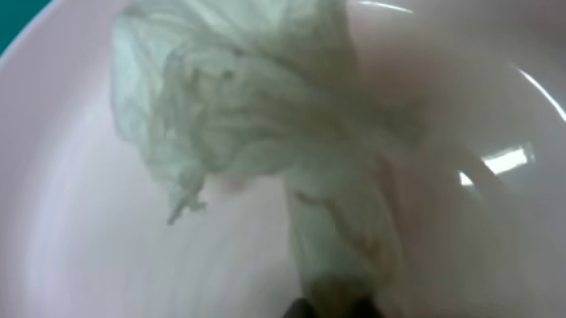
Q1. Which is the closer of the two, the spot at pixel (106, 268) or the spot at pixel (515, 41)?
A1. spot at pixel (515, 41)

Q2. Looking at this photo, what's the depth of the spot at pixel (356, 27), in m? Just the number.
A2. 0.098

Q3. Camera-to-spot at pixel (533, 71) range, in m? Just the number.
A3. 0.086

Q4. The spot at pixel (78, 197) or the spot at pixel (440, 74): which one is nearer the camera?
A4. spot at pixel (440, 74)

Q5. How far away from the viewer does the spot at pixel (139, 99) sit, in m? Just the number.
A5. 0.109

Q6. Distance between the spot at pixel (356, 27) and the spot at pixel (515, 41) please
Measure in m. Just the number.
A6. 0.035

